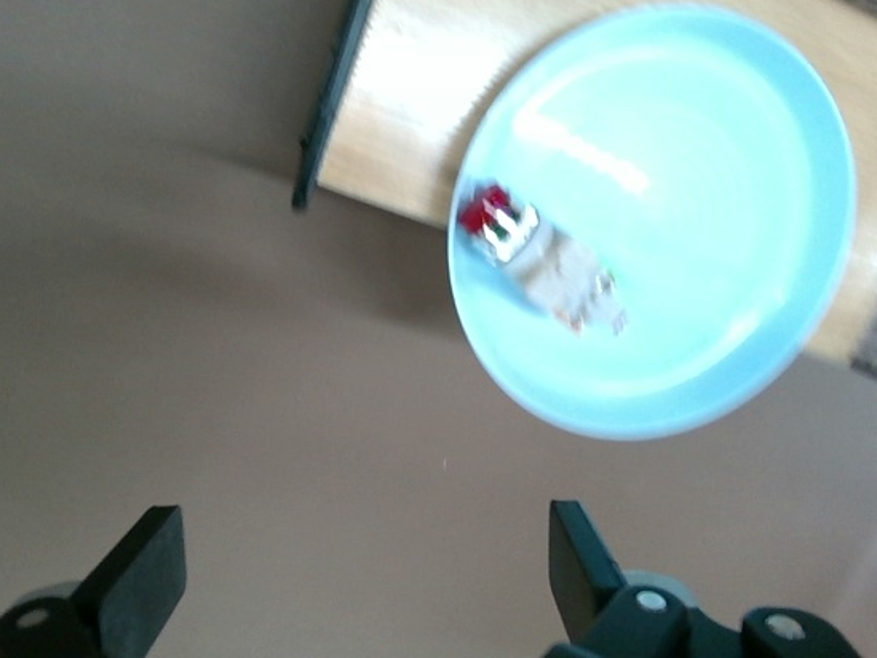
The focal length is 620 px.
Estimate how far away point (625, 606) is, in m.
0.103
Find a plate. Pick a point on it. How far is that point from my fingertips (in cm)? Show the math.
Where the fingertips would meet: pixel (370, 515), depth ≈ 16.4 cm
Plate: pixel (676, 134), depth ≈ 27.0 cm
Forward = object depth - fingertip depth = 27.0 - 16.4 = 10.6 cm
Right of the fingertips ≈ 12.7 cm
Down from the fingertips ≈ -12.7 cm
Straight-line distance = √(forward² + right² + down²) = √(10.6² + 12.7² + (-12.7)²) = 20.9 cm
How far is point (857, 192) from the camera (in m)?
0.296
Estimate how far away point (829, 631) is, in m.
0.095
